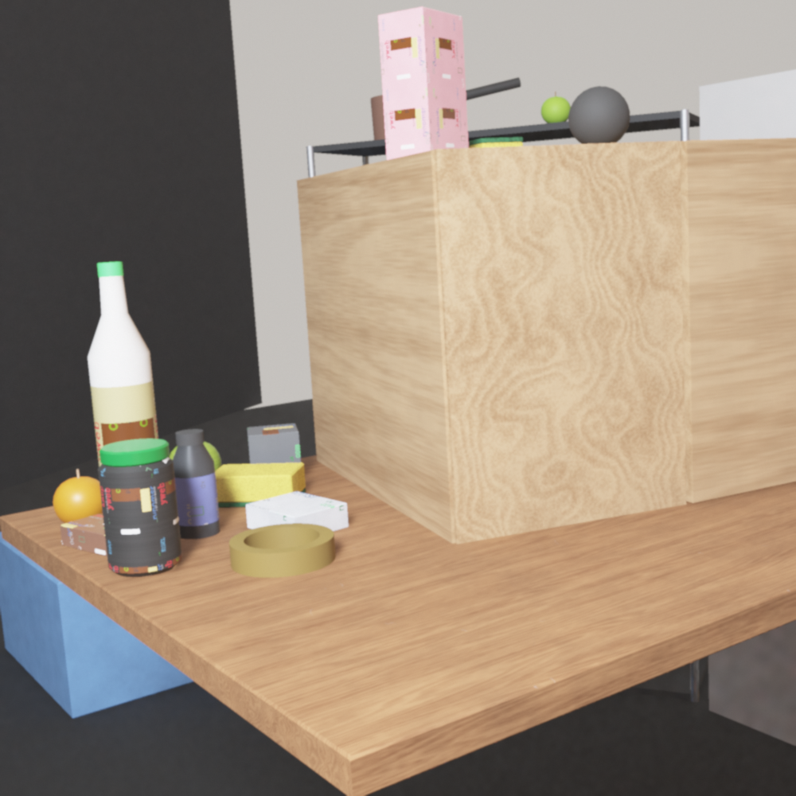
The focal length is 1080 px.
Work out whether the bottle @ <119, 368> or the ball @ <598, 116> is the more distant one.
The bottle.
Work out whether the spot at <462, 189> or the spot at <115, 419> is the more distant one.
The spot at <115, 419>.
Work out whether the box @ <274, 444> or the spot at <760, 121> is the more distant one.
The spot at <760, 121>.
